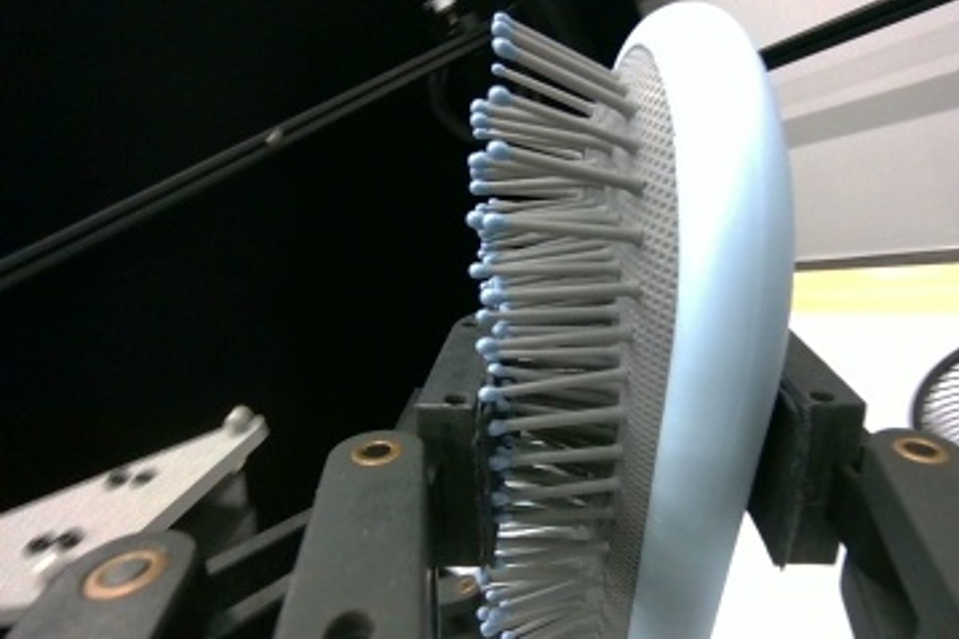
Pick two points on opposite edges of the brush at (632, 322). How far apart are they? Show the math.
Actual span ≈ 4.0 cm
Edges: (487, 326), (786, 318)
Span in the image = √((786 - 487)² + (326 - 318)²) = 299 px
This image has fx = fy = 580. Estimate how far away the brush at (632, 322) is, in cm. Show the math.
Distance from the camera = focal length · actual span / span in the image = 580 · 4.0 / 299 = 7.8 cm
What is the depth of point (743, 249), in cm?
6.5
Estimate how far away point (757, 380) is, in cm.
6.9
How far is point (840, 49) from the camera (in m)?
1.260
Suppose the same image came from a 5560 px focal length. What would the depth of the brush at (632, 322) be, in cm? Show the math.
Distance from the camera = focal length · actual span / span in the image = 5560 · 4.0 / 299 = 74.4 cm
